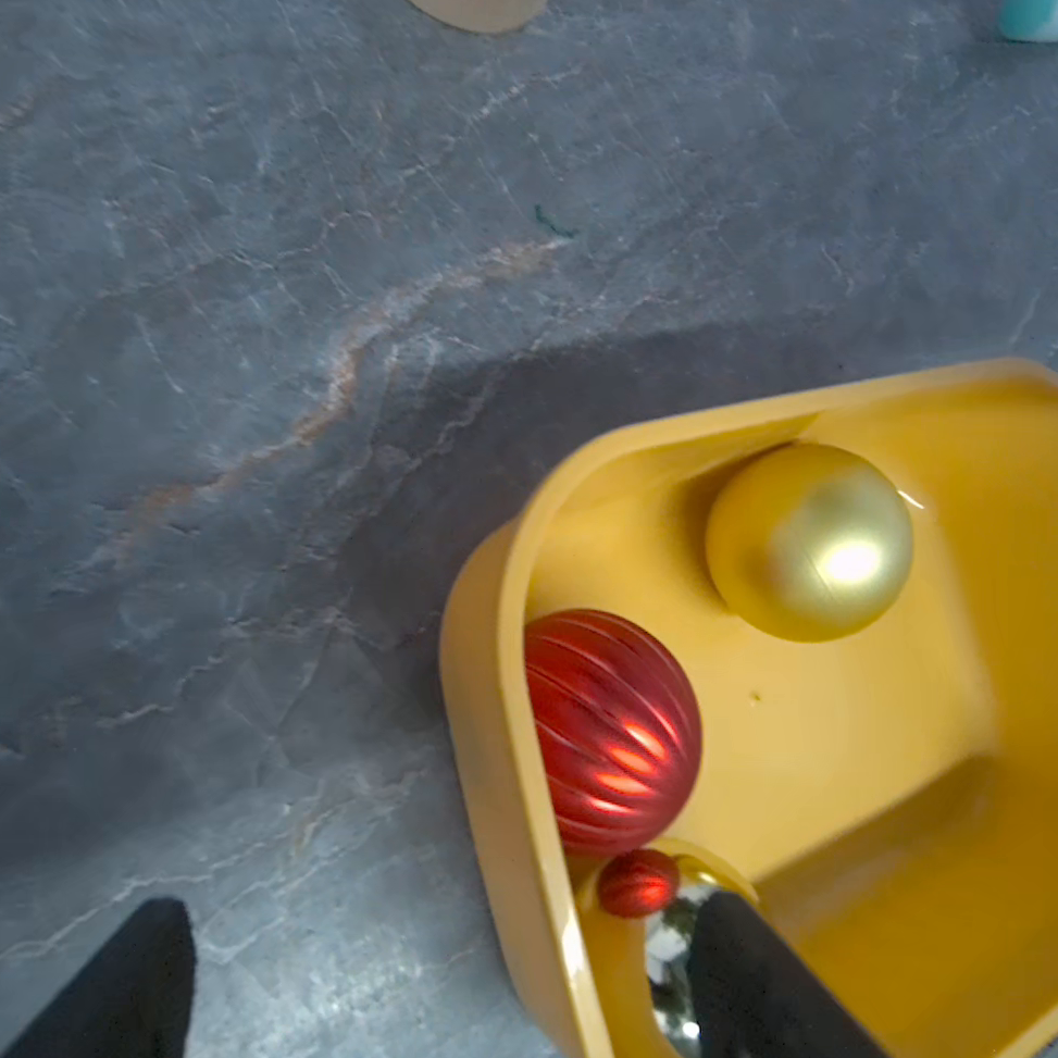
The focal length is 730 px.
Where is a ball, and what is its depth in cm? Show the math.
Position in the image: (811, 542)
Edge pixels: (808, 444), (808, 640)
Apparent span = 640 - 444 = 196 px
Real span ≈ 5.5 cm
Distance = focal length · real span / apparent span = 730 · 5.5 / 196 = 20.5 cm
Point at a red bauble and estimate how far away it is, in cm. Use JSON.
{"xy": [615, 709], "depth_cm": 16.7}
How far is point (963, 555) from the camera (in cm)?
28.1
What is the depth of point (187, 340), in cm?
20.0
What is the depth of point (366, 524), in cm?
21.0
